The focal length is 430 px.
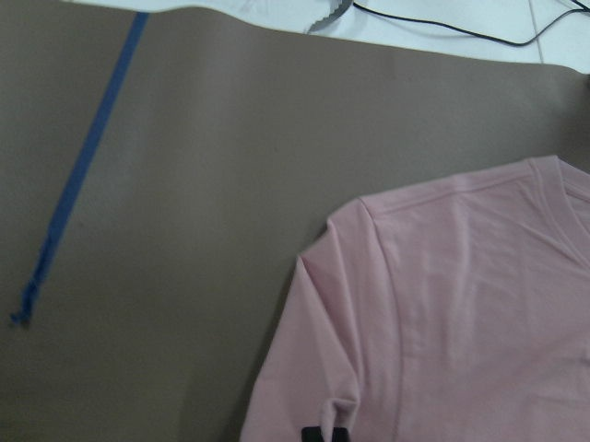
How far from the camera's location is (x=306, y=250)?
26.3 cm

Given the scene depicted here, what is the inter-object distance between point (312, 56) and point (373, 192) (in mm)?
125

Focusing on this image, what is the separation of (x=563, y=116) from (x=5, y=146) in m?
0.399

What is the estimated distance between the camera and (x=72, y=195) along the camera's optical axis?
26.6 cm

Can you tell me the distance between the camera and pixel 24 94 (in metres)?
0.294

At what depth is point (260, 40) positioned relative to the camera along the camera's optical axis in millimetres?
334

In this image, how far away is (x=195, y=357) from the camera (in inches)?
9.15

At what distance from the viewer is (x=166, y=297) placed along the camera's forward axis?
245mm

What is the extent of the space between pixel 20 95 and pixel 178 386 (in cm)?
22.6

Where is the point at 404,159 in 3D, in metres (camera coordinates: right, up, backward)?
(0.076, 0.045, -0.300)

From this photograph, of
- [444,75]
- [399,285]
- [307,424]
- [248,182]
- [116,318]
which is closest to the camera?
[307,424]

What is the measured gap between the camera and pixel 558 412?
23.8 cm

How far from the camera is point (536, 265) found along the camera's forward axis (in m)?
0.275

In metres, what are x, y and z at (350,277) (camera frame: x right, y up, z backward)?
(0.033, -0.033, -0.258)

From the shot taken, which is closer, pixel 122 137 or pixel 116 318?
pixel 116 318

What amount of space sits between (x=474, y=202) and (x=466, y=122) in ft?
0.223

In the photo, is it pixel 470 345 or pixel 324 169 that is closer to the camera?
pixel 470 345

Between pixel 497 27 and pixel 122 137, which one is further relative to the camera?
pixel 497 27

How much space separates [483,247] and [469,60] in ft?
0.538

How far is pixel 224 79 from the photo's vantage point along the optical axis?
31.5cm

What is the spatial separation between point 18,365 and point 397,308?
20.9 centimetres

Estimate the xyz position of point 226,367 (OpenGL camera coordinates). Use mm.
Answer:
(-37, -78, -232)

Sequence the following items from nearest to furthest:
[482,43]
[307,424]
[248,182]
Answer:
[307,424]
[248,182]
[482,43]
